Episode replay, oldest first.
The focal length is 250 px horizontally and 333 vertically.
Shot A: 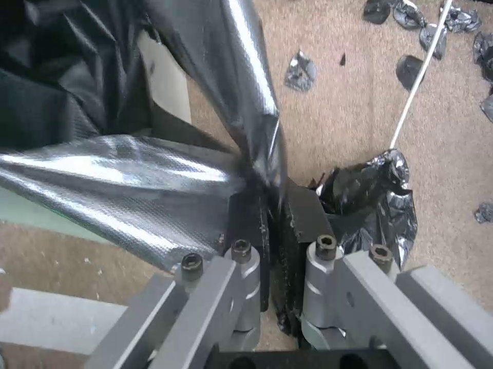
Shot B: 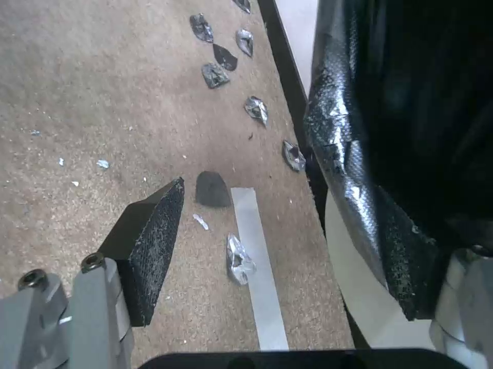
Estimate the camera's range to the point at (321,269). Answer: ~49.5 centimeters
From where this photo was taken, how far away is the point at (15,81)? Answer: ~31.6 centimeters
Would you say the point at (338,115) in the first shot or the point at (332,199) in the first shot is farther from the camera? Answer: the point at (338,115) in the first shot
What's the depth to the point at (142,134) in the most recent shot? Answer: ~38.5 centimeters
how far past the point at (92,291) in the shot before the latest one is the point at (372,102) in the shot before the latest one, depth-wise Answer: ~9.2 centimeters
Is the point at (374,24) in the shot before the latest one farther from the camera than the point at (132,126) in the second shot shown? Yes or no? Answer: yes
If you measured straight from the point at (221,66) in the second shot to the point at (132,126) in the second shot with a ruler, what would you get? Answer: ~24.5 centimeters
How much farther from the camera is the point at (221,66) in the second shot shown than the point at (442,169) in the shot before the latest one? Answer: 13.0 centimeters
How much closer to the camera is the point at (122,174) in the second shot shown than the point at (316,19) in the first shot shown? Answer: 13.2 centimeters
